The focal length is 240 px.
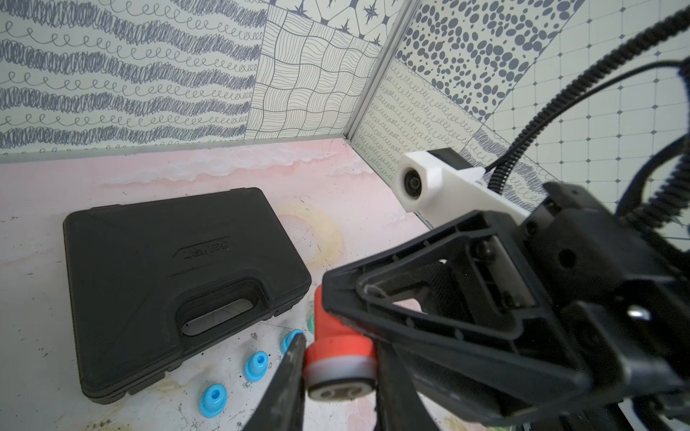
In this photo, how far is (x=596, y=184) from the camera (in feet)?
1.63

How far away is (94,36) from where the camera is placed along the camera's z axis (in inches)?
12.93

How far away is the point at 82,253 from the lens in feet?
0.80

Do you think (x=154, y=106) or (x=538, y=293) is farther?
(x=154, y=106)

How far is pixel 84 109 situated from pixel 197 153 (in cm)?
16.2

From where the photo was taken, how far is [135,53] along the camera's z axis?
36.7 centimetres

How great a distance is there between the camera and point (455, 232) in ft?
0.35

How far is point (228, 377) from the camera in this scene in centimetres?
28.1

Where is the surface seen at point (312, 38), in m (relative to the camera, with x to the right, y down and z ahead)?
(-0.062, -0.363, 0.547)

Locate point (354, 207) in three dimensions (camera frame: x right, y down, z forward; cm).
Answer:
(3.5, -0.5, 59.6)

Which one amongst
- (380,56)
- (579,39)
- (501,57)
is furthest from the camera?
(380,56)

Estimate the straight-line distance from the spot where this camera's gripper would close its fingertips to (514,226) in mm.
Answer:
89

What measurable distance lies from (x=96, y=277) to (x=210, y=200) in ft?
0.47

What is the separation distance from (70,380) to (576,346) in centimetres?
38.0

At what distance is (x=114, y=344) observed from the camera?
212 millimetres

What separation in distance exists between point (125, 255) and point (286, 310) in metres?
0.20

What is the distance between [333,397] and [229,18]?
0.53 metres

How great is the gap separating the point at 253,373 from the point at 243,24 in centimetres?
52.0

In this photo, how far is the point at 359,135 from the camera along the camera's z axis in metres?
0.88

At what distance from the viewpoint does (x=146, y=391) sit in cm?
24.7

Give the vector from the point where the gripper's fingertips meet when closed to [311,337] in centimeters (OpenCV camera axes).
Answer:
(-4.2, 12.3, 25.4)

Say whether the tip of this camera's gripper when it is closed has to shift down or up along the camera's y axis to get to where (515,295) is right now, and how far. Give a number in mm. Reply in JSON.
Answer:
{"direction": "up", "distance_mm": 22}

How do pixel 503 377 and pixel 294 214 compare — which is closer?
pixel 503 377

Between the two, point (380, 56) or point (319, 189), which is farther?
point (380, 56)

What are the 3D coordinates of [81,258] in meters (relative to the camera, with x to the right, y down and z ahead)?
(-0.259, 0.045, 0.242)

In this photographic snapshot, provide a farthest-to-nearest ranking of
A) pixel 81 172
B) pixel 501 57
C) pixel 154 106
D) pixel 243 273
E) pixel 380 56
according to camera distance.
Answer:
pixel 380 56
pixel 501 57
pixel 154 106
pixel 81 172
pixel 243 273

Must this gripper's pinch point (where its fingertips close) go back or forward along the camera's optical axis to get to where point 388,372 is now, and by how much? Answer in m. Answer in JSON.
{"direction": "back", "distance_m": 0.022}
